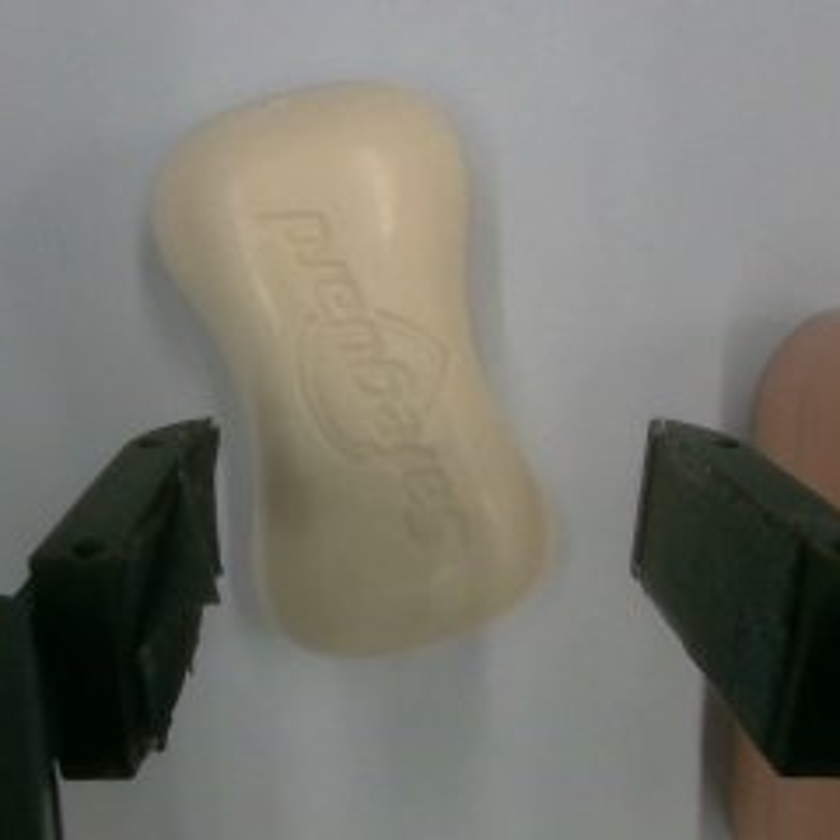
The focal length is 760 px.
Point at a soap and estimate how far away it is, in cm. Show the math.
Location: (313, 194)
Endpoints: (282, 95), (419, 641)
Size in the image = sqrt((419 - 282)**2 + (641 - 95)**2) = 563 px
Real size ~ 9.4 cm
Distance = focal length * real size / size in the image = 760 * 9.4 / 563 = 12.7 cm
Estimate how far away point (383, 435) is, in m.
0.124
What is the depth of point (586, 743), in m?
0.162
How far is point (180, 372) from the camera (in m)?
0.141
